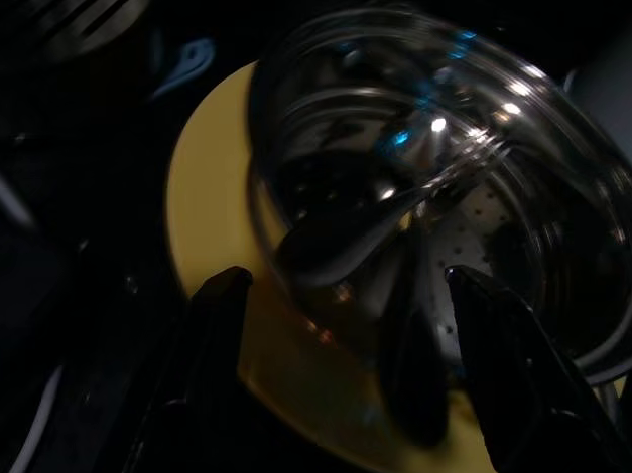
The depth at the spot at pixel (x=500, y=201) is 7 in.
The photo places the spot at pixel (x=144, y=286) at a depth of 6 in.
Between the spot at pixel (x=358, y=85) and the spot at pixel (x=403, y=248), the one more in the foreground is the spot at pixel (x=403, y=248).
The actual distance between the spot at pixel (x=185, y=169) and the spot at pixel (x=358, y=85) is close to 3 in.
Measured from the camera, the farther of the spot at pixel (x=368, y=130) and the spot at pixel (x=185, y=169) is the spot at pixel (x=368, y=130).
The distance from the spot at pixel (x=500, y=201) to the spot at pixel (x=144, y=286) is 6 in.
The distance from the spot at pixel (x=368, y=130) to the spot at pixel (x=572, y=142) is 3 in.
